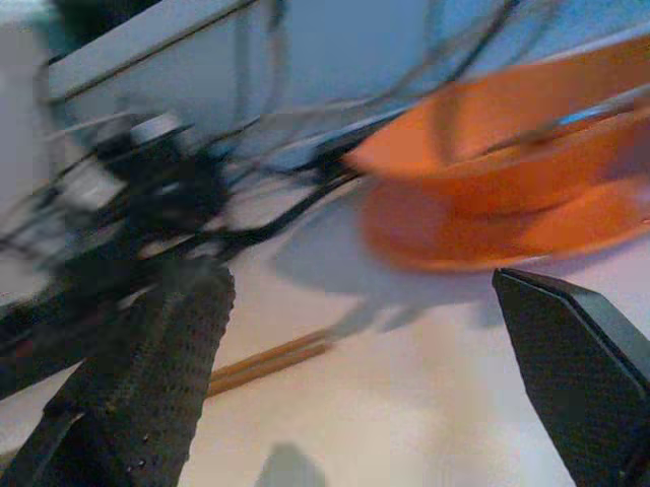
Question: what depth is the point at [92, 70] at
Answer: 53.7 cm.

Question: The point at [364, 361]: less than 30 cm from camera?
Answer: Yes.

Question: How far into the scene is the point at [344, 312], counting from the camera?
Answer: 24.4 cm.

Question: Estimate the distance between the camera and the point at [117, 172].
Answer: 47.0 cm.

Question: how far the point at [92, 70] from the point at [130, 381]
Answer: 60.8 cm.

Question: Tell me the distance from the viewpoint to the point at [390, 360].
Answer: 19.7 cm.

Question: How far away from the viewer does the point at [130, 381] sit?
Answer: 6.1 cm.

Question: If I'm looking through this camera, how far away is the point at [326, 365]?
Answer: 21.2 cm.

